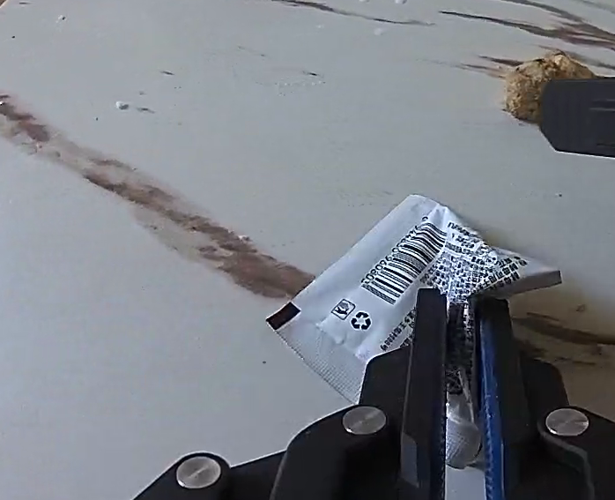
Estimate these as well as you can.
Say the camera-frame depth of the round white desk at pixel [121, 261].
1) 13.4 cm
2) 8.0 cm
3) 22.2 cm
3

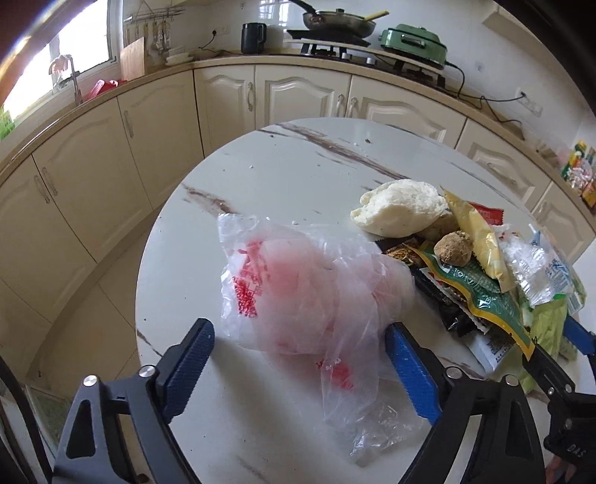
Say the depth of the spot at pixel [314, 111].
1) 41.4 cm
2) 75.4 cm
2

